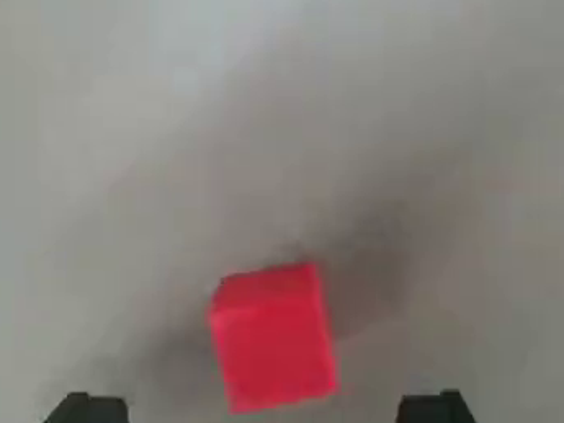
depth from camera for the red magnetic block at x=272, y=337
Answer in inches. A rough figure will do.
The camera is separated from the red magnetic block at x=272, y=337 by 8 inches.
Are the camera and the surface at x=146, y=8 separated by more than 4 inches?
yep
20 inches: is the surface at x=510, y=38 farther than that from the camera?
nope
Depth of the surface at x=496, y=28 from the viewer? Answer in inches. A rough figure will do.
From the lens, the surface at x=496, y=28 is about 8 inches away.
How far away from the viewer does the surface at x=143, y=273 sit? Answer in inches. A rough figure will do.
Measured from the camera, the surface at x=143, y=273 is 9 inches away.
At what distance from the camera does the surface at x=59, y=304 appear? Answer in inches. A rough figure will do.
From the lens, the surface at x=59, y=304 is about 9 inches away.
From this vantage point, how far off is the surface at x=489, y=191? Answer in inches. A rough figure will do.
The surface at x=489, y=191 lies at roughly 9 inches from the camera.
